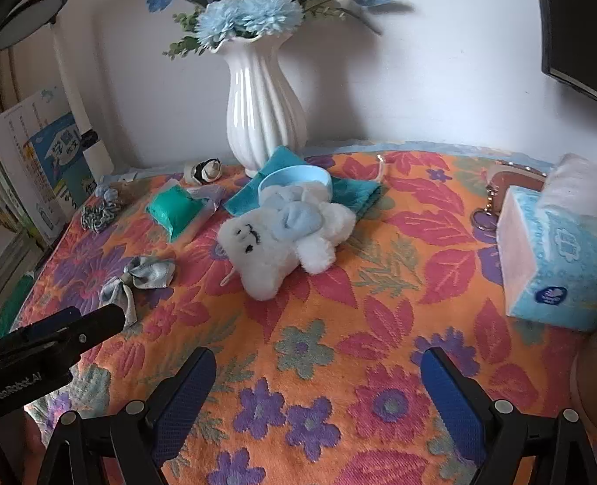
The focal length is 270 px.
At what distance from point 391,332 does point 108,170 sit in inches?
21.42

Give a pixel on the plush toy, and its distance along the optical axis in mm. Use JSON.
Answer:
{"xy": [283, 245], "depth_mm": 170}

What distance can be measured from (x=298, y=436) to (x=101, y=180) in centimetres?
51.2

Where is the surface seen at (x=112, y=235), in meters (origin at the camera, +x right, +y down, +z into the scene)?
(-0.243, -0.017, 0.291)

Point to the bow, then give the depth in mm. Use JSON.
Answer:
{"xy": [138, 280], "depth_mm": 198}

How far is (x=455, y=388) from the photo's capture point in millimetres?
69

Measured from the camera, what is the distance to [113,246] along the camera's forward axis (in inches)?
10.63

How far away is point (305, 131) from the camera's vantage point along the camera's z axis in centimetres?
30.0

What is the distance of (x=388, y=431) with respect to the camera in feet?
0.325

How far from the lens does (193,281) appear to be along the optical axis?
0.201 m

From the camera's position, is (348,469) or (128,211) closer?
(348,469)

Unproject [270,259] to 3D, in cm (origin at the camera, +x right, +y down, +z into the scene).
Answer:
(-1.7, 1.1, 16.7)

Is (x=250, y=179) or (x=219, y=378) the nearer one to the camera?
(x=219, y=378)

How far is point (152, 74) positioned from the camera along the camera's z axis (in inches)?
13.62

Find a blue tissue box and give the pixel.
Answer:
(563, 254)

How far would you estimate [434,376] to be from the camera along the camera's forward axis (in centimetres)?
8.8

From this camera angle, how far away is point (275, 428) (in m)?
0.110

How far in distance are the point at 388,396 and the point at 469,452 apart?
6.6 centimetres

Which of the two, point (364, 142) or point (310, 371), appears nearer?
point (310, 371)

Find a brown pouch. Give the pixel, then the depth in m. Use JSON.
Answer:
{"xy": [515, 179], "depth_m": 0.179}

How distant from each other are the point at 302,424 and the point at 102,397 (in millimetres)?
145
